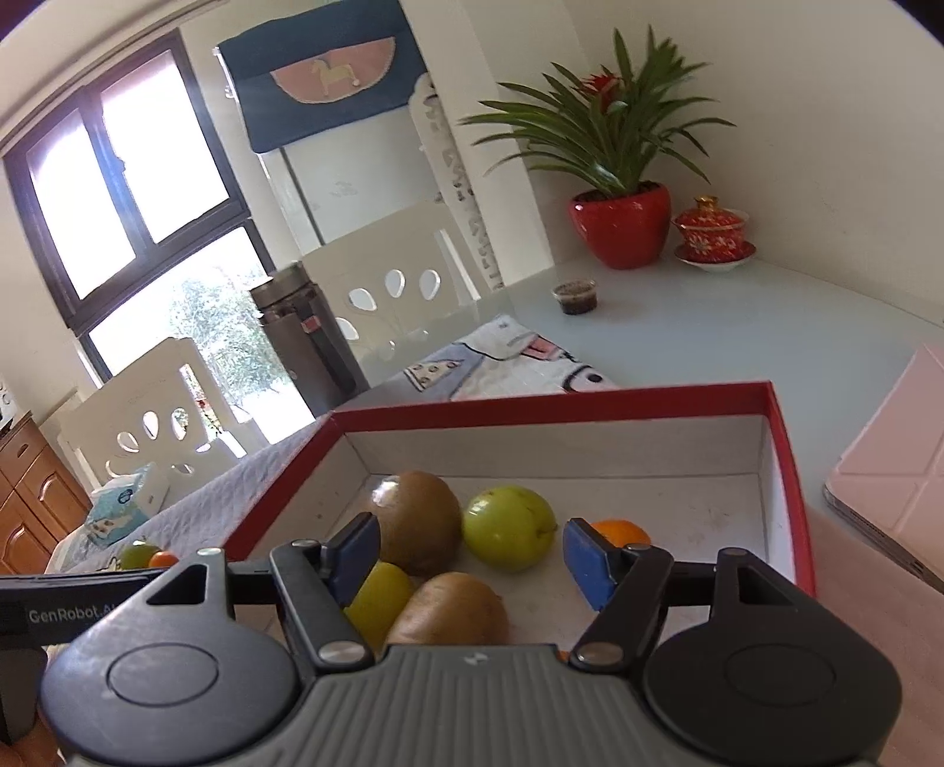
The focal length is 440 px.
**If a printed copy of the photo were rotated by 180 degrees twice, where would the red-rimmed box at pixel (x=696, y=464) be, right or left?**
right

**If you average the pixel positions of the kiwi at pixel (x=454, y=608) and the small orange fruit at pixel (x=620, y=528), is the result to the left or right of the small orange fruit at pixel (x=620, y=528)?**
left

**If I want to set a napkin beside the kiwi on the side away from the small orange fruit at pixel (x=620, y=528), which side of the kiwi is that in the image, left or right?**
left

